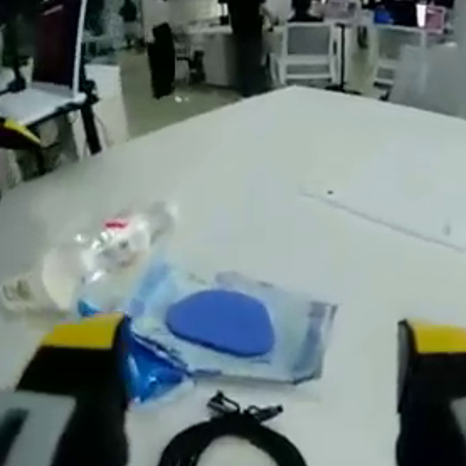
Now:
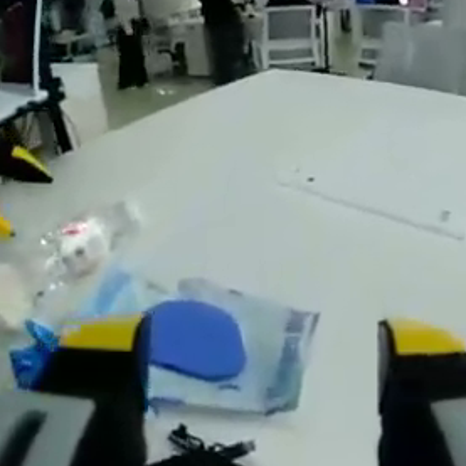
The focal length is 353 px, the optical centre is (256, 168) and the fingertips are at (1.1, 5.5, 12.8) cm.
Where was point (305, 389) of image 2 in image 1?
[327, 365]
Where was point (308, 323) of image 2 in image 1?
[328, 312]
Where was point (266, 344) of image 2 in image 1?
[292, 327]
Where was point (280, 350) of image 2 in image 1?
[304, 333]
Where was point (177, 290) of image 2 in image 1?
[214, 281]
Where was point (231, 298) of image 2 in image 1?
[261, 289]
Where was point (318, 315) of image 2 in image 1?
[337, 306]
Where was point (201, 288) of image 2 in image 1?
[234, 280]
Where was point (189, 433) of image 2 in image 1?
[226, 398]
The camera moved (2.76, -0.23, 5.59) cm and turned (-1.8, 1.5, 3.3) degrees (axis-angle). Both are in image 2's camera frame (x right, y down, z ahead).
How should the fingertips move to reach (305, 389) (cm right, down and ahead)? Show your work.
Match in image 1: (327, 365)
Lens distortion: too large to triangulate
Depth: about 23.3 cm
Right of the camera: about 3.8 cm
Down from the camera: about 17.1 cm
From the fingertips = (right, down, depth) - fingertips = (3.8, 17.1, 23.3) - (1.1, 5.5, 12.8) = (2.7, 11.6, 10.5) cm
Is that point where the fingertips would close? no
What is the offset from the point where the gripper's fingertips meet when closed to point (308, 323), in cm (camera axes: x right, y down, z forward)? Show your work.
Match in image 1: (328, 312)
Lens distortion: large, but it has little effect on this depth
Corrected for the turn = (328, 312) rotated by (1.8, -1.5, -3.3) degrees = (325, 294)
Shift in y = 294 - 323 = -29 px
Pixels from centre = 294 - 168 = 126 px
Depth = (focal length * move down - pixels from centre * move ahead) / shift = (353 * (-0.23) - 126 * 5.59) / (-29) = (-81.19 - 704.34) / (-29) = -785.53 / (-29) = 27.1 cm
Right of the camera: about 4.3 cm
Down from the camera: about 12.9 cm
From the fingertips = (right, down, depth) - fingertips = (4.3, 12.9, 27.1) - (1.1, 5.5, 12.8) = (3.2, 7.4, 14.3) cm
Is that point where the fingertips would close? no
